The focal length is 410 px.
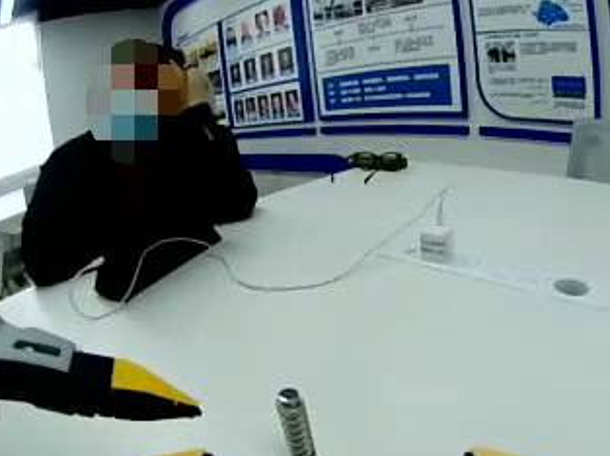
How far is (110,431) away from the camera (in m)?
0.266

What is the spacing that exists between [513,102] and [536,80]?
0.607 ft

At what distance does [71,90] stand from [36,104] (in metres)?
0.442

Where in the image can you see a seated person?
(141,182)

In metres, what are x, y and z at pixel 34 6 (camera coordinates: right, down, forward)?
(-3.059, -2.522, 3.340)

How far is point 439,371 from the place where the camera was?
0.290 metres

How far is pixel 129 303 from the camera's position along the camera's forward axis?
1.628 feet

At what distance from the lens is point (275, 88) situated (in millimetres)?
3261

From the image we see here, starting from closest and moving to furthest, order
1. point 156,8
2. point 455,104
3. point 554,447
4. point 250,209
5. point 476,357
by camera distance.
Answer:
point 554,447 < point 476,357 < point 250,209 < point 455,104 < point 156,8

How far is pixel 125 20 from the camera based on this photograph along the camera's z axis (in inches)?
163.02

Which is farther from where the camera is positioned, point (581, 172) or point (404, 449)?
point (581, 172)

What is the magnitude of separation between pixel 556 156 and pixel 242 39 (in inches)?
108.18

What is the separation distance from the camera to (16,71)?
343.2cm

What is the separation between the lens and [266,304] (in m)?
0.438

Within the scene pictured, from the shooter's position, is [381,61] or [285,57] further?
[285,57]

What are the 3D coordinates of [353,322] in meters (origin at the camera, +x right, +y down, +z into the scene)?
(0.046, 0.090, 0.381)

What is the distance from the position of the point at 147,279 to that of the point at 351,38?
8.119 feet

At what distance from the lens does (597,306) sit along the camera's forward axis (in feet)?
1.072
